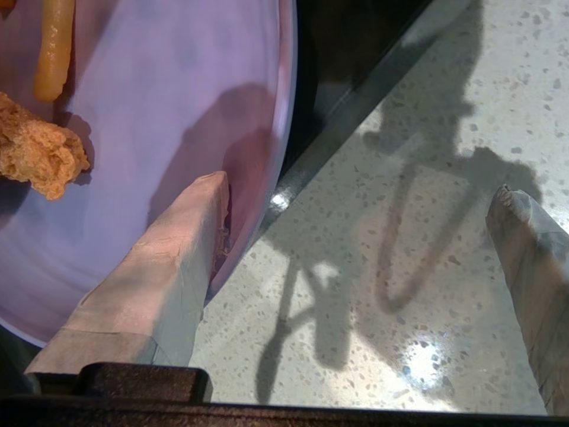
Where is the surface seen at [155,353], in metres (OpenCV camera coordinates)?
(-0.024, 0.027, 0.075)

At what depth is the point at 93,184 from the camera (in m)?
0.17

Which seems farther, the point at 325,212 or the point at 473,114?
the point at 325,212

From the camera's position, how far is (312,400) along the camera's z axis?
0.19m

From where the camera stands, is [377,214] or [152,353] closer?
[152,353]

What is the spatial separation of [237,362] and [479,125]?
0.17m

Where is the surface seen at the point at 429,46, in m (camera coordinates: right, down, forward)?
(0.054, -0.063, 0.138)

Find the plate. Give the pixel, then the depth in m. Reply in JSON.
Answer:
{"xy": [179, 89], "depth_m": 0.150}

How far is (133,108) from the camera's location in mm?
161

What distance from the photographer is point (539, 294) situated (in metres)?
0.09

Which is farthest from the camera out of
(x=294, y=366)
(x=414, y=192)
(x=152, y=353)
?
(x=294, y=366)

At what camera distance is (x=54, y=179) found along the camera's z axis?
0.16 meters

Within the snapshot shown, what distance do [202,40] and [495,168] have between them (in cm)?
11.9

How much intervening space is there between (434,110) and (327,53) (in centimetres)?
5.2

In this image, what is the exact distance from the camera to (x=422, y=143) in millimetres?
150

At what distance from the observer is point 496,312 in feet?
0.48

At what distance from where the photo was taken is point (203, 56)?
0.14 metres

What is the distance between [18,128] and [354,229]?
0.457 ft
